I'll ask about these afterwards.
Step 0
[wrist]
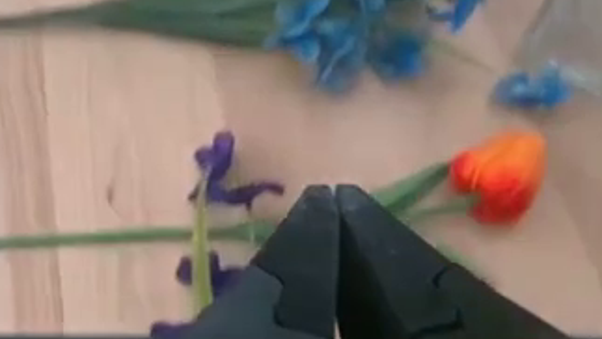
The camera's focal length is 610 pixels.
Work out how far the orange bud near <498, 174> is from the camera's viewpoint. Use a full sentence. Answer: From where the picture was taken, the orange bud near <498, 174> is about 9.8 inches away.
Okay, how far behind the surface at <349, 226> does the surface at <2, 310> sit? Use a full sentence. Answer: How much farther the surface at <2, 310> is than the surface at <349, 226> from the camera: 7.7 inches.
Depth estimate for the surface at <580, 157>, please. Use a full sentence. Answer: Looking through the camera, the surface at <580, 157> is about 11.0 inches away.
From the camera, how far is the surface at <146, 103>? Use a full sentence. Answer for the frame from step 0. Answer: The depth of the surface at <146, 103> is 12.2 inches.
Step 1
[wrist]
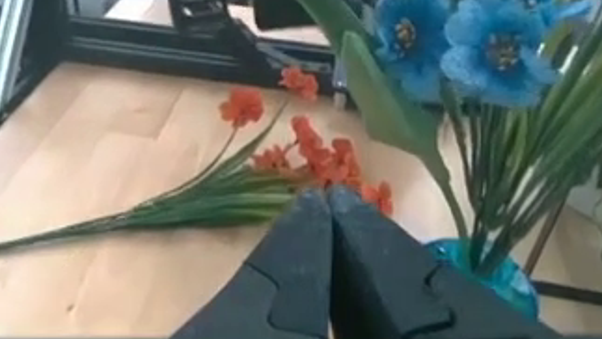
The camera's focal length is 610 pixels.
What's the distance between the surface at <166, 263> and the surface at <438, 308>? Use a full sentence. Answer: The estimated distance from the surface at <438, 308> to the surface at <166, 263> is 14.4 inches.
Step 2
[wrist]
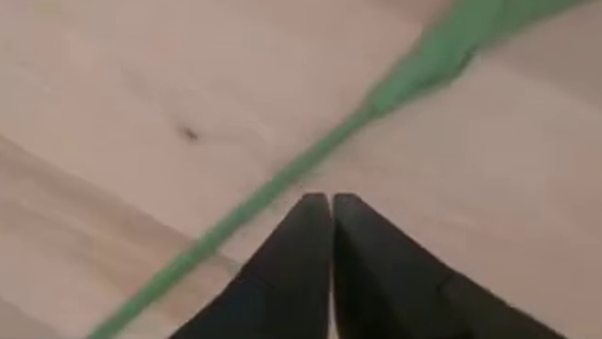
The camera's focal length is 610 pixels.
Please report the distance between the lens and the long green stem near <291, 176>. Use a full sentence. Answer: By my estimate, the long green stem near <291, 176> is 7.4 inches from the camera.
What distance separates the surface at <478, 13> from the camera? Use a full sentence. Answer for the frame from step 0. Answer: From where the picture was taken, the surface at <478, 13> is about 12.1 inches away.
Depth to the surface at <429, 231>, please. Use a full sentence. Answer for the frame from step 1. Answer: The z-distance from the camera to the surface at <429, 231> is 18.2 inches.
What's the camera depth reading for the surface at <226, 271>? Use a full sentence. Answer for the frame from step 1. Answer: Seen from the camera, the surface at <226, 271> lies at a depth of 16.3 inches.
